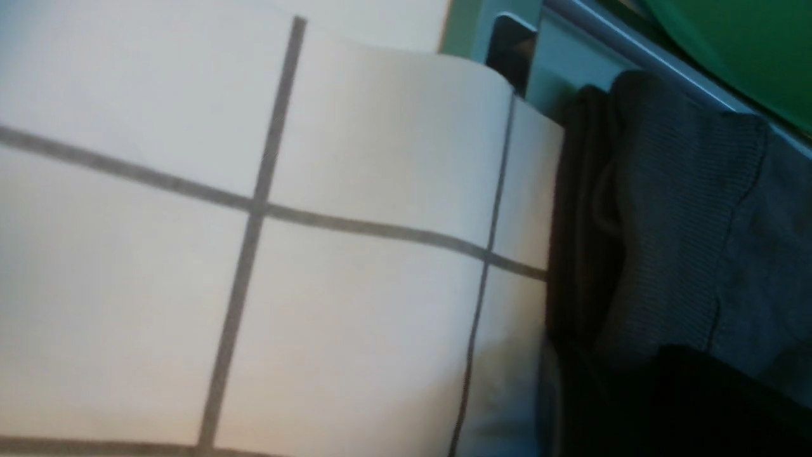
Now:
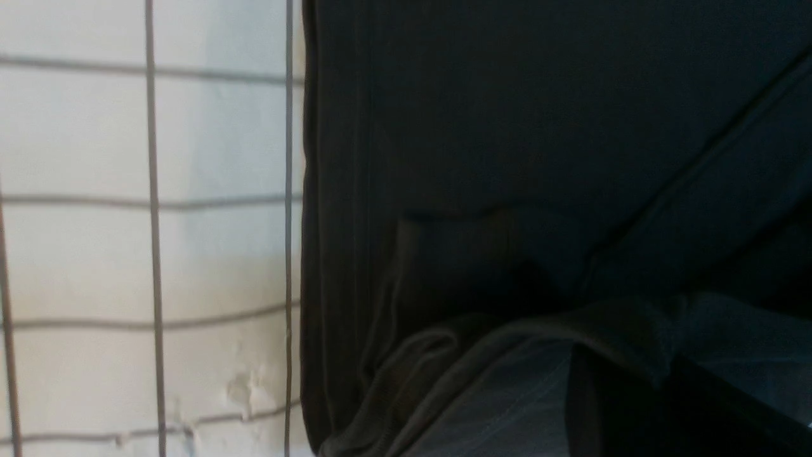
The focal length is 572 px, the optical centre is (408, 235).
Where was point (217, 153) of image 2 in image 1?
out of view
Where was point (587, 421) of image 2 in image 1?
on the gripper
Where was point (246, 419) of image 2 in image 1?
out of view
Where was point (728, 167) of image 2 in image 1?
out of view
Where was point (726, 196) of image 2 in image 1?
out of view
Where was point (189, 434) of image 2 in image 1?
out of view
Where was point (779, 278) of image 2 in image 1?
out of view
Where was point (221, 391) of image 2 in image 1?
out of view
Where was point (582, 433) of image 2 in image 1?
on the gripper
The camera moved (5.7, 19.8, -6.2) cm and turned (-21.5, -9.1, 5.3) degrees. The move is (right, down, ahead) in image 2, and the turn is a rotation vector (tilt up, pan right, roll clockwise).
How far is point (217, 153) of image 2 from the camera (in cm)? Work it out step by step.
Same point in image 1: out of view, so can't triangulate
Depth ≈ 20.2 cm
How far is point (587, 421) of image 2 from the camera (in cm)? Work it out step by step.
Same point in image 1: it moves with the camera, so can't triangulate
Depth ≈ 10.1 cm
